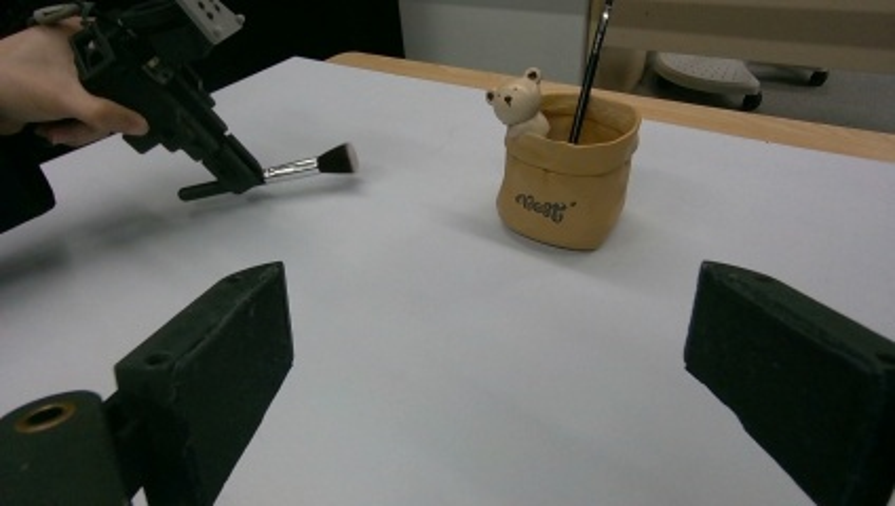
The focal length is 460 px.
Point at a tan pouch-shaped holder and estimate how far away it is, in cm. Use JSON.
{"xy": [564, 188], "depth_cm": 26.3}
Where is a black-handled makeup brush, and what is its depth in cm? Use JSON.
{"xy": [585, 87], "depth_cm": 28.4}
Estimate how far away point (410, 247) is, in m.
0.315
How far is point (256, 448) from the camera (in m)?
0.214
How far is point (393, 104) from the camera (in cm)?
50.3
